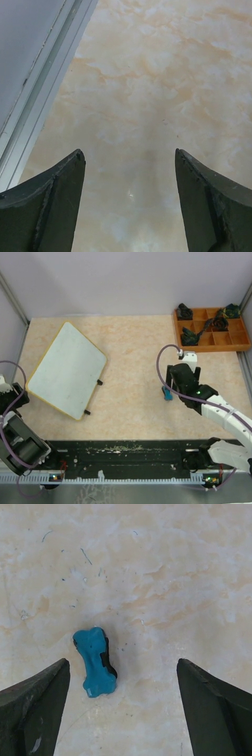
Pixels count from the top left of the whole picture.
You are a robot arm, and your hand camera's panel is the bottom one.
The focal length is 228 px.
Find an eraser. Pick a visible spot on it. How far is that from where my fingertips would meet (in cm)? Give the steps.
Where the fingertips would meet: at (125, 662), depth ≈ 14.9 cm
Eraser: at (95, 661), depth ≈ 24.3 cm
Forward = object depth - fingertip depth = 24.3 - 14.9 = 9.4 cm
Right of the fingertips ≈ -3.5 cm
Down from the fingertips ≈ 1.2 cm
Straight-line distance = sqrt(forward^2 + right^2 + down^2) = sqrt(9.4^2 + (-3.5)^2 + 1.2^2) = 10.1 cm
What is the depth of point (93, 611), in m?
0.269
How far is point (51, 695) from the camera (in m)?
0.112
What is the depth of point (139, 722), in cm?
26.2
